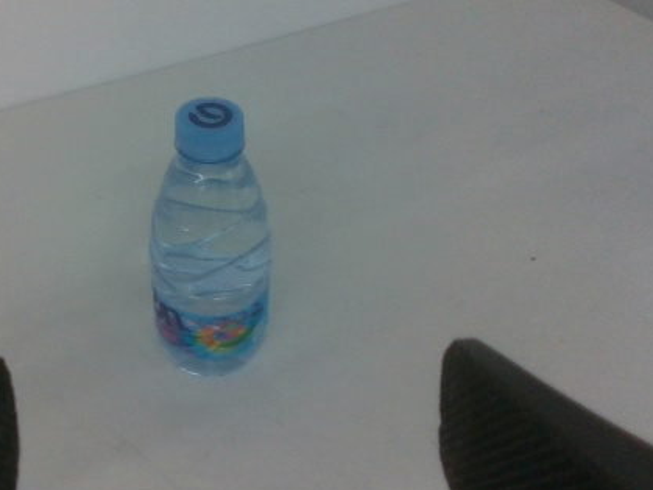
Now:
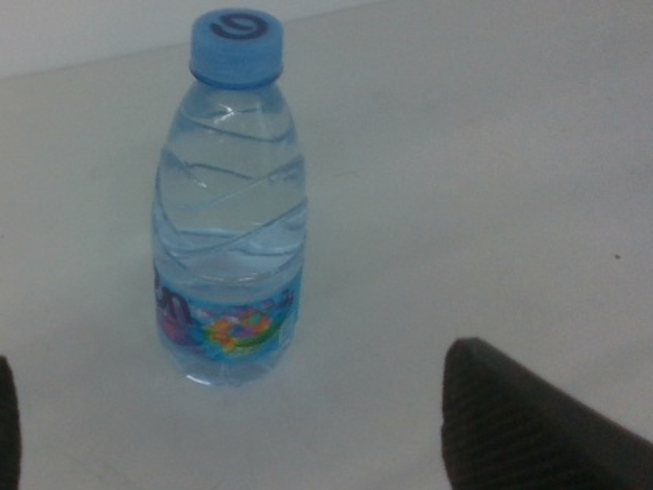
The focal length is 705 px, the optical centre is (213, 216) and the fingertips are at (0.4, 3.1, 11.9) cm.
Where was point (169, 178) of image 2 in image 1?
[161, 224]
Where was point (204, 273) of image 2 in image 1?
[192, 294]
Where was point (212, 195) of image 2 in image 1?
[195, 238]
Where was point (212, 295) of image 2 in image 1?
[199, 310]
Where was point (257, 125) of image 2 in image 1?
[228, 187]
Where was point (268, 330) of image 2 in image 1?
[244, 333]
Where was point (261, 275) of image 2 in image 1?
[236, 294]
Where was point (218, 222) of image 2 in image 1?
[200, 257]
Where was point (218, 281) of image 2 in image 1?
[204, 300]
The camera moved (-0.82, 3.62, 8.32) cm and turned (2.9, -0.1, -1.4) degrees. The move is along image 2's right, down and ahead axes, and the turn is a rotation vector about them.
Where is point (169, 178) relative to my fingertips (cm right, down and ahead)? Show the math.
In image 1: (161, 224)
Lens distortion: small
Corrected for the turn = (161, 224) rotated by (-2.9, 0.1, 1.4) degrees = (162, 258)
Parallax in y = 258 − 178 = 80 px
Pixels from centre = 258 − 216 = 42 px
Depth = (focal length × move down − pixels from centre × move ahead) / parallax = (705 × 3.62 − 42 × 8.32) / 80 = (2552.1 − 349.44) / 80 = 2202.66 / 80 = 27.5 cm
Right of the camera = (x − centre x) × depth / focal length = (169 − 213) × 27.5 / 705 = -1.7 cm
Down from the camera = (y − centre y) × depth / focal length = (178 − 216) × 27.5 / 705 = -1.5 cm
From the fingertips = (right, down, depth) − fingertips = (-1.7, -1.5, 27.5) − (0.4, 3.1, 11.9) = (-2.1, -4.6, 15.6) cm
Between the fingers? no
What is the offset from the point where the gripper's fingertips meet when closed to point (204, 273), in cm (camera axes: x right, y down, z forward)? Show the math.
In image 1: (192, 294)
Lens distortion: small
Corrected for the turn = (192, 294) rotated by (-2.9, 0.1, 1.4) degrees = (191, 330)
Parallax in y = 330 − 273 = 57 px
Pixels from centre = 330 − 216 = 114 px
Depth = (focal length × move down − pixels from centre × move ahead) / parallax = (705 × 3.62 − 114 × 8.32) / 57 = (2552.1 − 948.48) / 57 = 1603.62 / 57 = 28.1 cm
Right of the camera = (x − centre x) × depth / focal length = (204 − 213) × 28.1 / 705 = -0.4 cm
Down from the camera = (y − centre y) × depth / focal length = (273 − 216) × 28.1 / 705 = 2.3 cm
From the fingertips = (right, down, depth) − fingertips = (-0.4, 2.3, 28.1) − (0.4, 3.1, 11.9) = (-0.8, -0.8, 16.2) cm
Between the fingers? no
